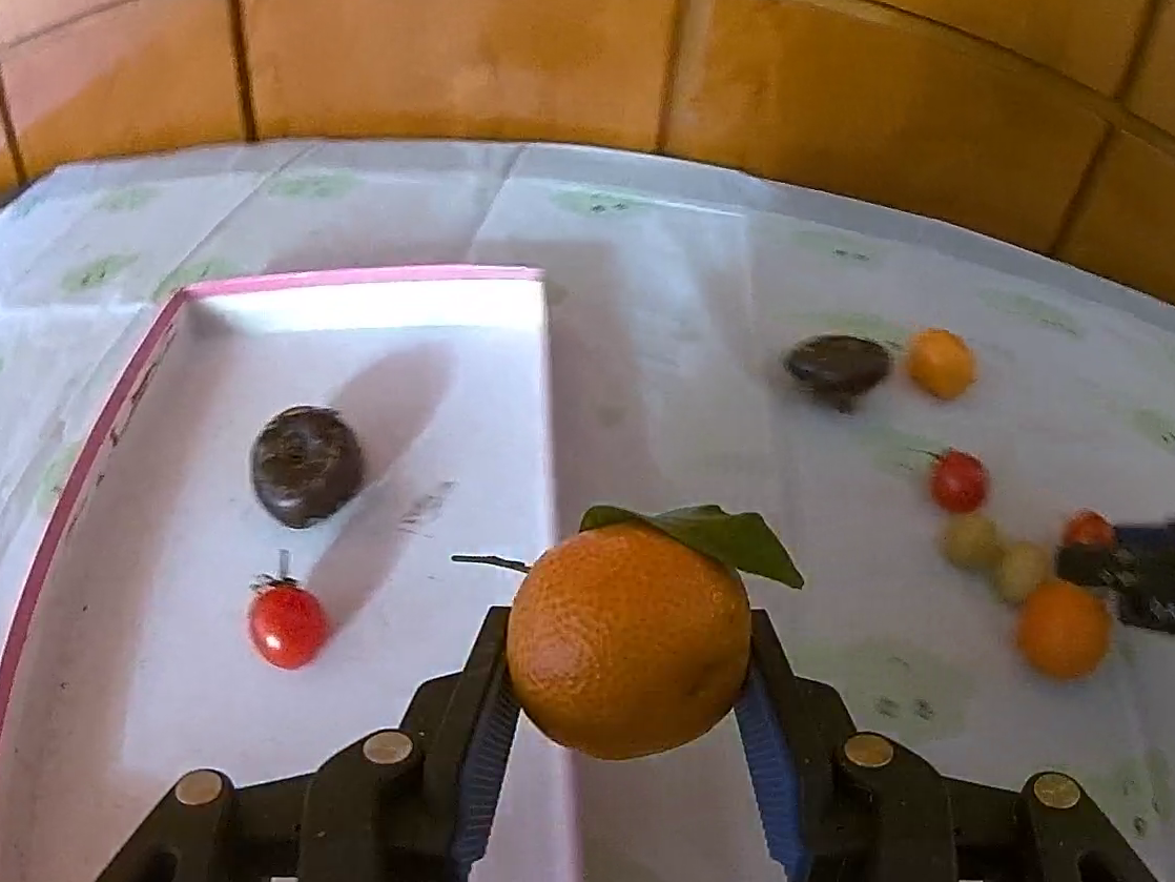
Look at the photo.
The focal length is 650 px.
which nearer the dark fruit near (x=305, y=458) or the red tomato near (x=959, y=483): dark fruit
distance from camera to the orange near (x=626, y=630) (inches): 3
lens-to-pink-rimmed tray distance (inches): 6
